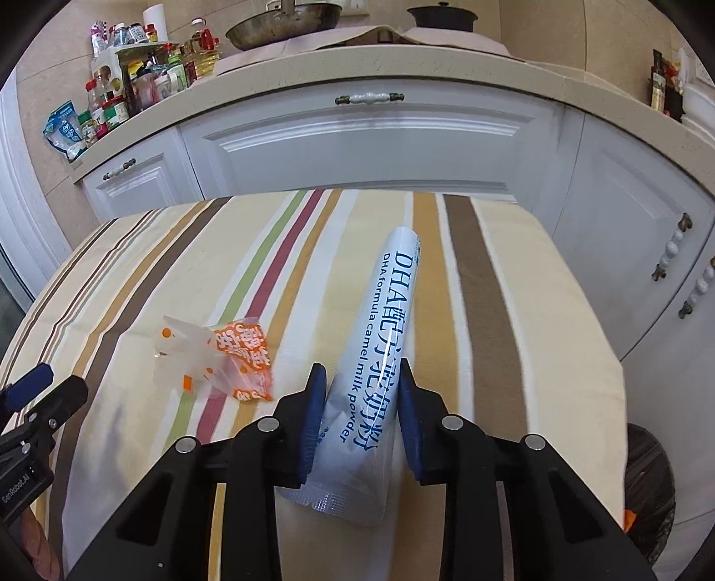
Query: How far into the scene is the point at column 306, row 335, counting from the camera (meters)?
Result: ~0.161 meters
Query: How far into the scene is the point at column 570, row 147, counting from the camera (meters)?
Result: ~0.401 meters
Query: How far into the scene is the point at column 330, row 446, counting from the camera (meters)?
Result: ~0.091 meters
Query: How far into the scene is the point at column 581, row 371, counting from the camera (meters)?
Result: ~0.121 meters
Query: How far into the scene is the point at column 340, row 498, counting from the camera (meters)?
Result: ~0.082 meters
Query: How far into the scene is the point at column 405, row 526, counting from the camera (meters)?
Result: ~0.084 meters
